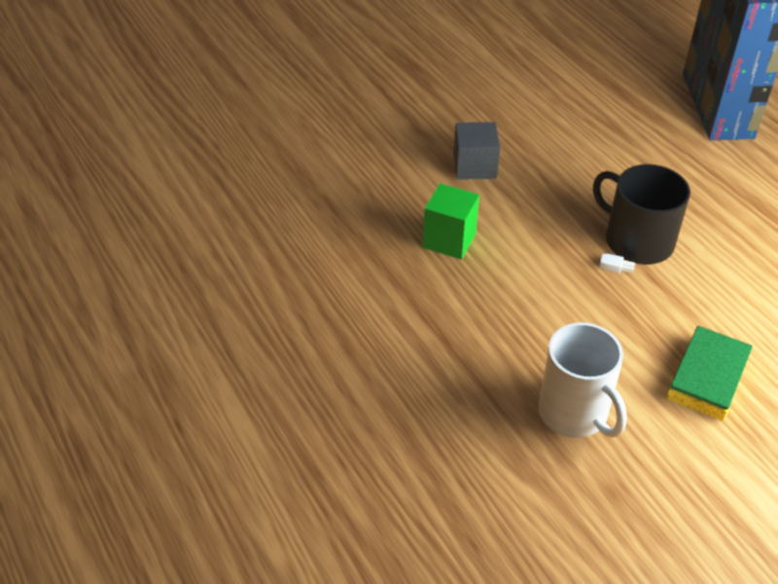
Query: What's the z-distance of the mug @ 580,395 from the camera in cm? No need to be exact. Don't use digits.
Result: one hundred ten centimetres
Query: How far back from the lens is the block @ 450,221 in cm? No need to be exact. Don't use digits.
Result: one hundred thirty centimetres
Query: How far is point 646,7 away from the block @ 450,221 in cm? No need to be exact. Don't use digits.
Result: sixty-six centimetres
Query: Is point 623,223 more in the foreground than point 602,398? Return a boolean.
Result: false
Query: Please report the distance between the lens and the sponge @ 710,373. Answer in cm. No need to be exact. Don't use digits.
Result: one hundred eighteen centimetres
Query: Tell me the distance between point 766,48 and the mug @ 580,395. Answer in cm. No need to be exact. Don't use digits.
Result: fifty-nine centimetres
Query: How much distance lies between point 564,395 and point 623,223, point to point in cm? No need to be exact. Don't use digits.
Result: twenty-nine centimetres
